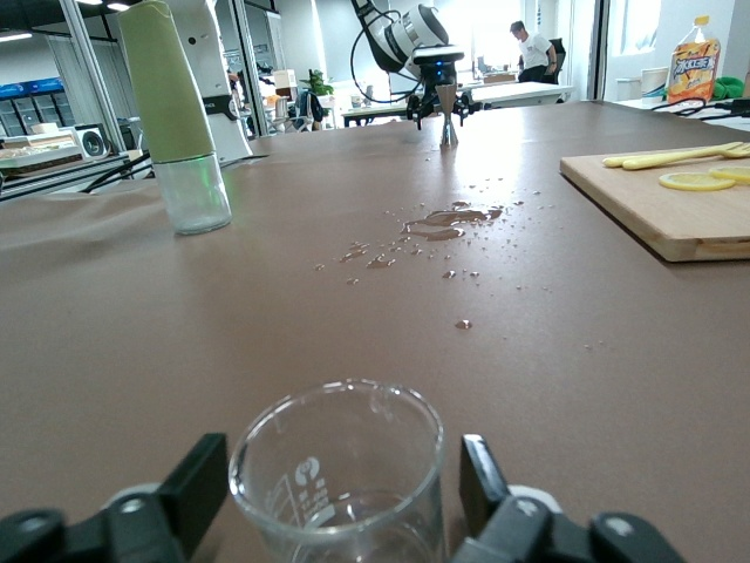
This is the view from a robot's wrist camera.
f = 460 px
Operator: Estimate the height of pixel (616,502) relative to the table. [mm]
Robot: It's 0 millimeters up.
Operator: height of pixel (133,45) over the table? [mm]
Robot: It's 198 millimeters up.
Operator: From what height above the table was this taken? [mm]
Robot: It's 135 millimeters up.
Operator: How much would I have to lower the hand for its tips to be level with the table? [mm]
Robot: The drop is 16 millimeters.
